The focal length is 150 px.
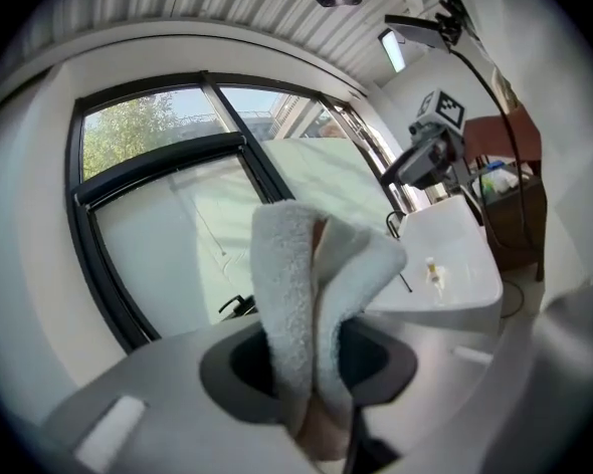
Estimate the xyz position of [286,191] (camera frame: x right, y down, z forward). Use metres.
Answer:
(-0.049, -0.238, 0.768)

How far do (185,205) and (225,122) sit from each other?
602 millimetres

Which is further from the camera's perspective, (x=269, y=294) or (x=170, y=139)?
(x=170, y=139)

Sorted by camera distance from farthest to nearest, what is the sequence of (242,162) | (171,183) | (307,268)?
1. (242,162)
2. (171,183)
3. (307,268)

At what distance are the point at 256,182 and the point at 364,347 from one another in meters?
0.824

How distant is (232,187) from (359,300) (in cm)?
76.0

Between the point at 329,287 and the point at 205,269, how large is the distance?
0.618 m

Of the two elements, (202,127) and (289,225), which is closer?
(289,225)

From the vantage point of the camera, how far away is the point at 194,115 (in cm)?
66.4

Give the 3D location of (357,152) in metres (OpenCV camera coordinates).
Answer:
(0.789, -1.105, 1.748)

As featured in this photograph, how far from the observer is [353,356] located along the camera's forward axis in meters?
0.073

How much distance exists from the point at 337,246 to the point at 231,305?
0.635 m

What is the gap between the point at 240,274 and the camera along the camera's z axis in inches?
25.23

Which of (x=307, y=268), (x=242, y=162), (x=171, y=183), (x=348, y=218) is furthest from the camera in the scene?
(x=348, y=218)

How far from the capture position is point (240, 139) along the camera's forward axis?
68.8 centimetres

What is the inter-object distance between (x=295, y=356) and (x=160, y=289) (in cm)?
63.1

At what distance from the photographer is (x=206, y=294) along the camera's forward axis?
1.759 ft

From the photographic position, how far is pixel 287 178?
916 mm

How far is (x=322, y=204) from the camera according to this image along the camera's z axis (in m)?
1.039

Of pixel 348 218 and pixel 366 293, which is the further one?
pixel 348 218

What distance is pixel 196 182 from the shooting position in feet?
1.931

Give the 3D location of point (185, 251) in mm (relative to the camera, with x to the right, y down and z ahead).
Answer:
(-437, 58, 521)

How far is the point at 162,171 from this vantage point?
476 mm
